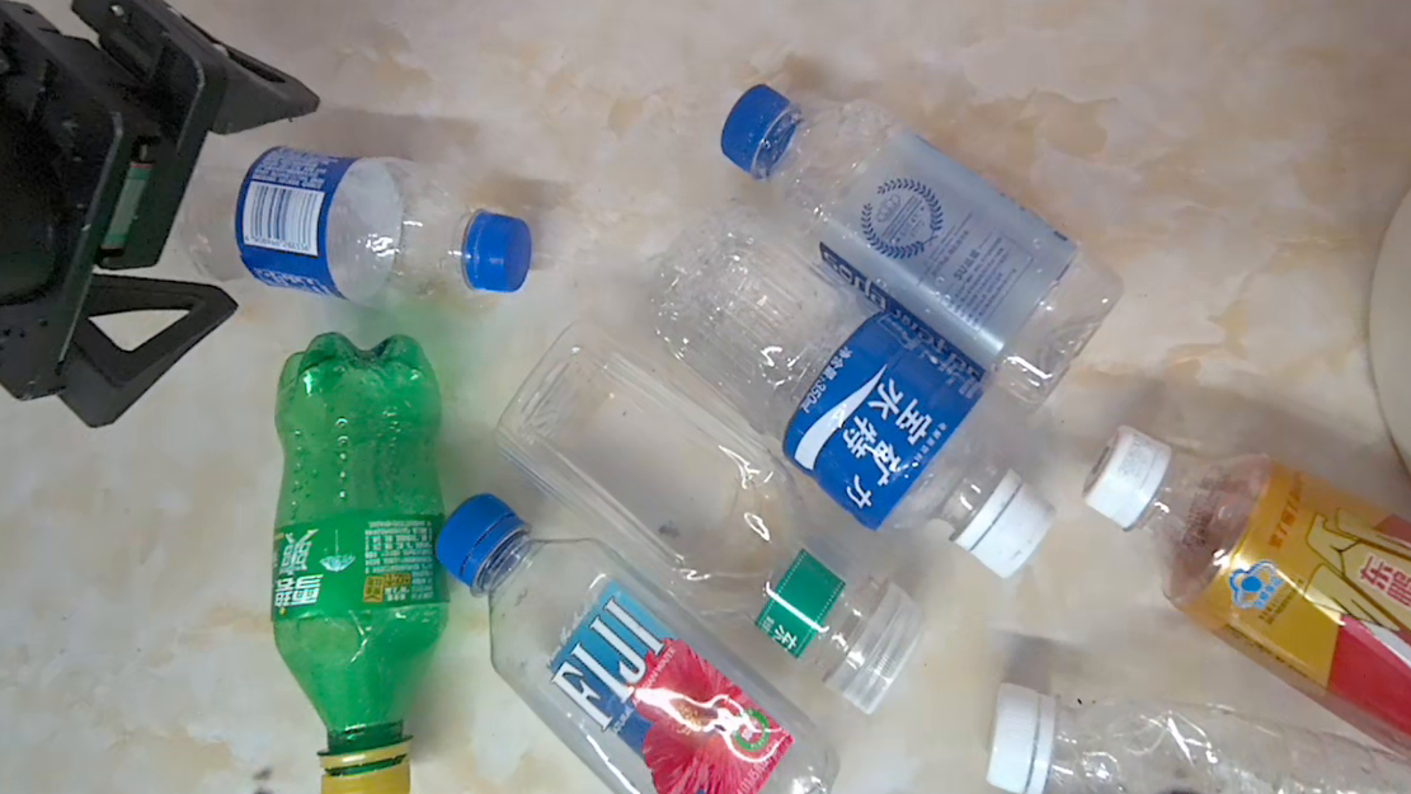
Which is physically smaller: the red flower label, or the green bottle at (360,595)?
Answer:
The red flower label.
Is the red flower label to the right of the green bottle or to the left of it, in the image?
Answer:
Right.
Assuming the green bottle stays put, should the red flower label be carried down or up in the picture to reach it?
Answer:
Up.
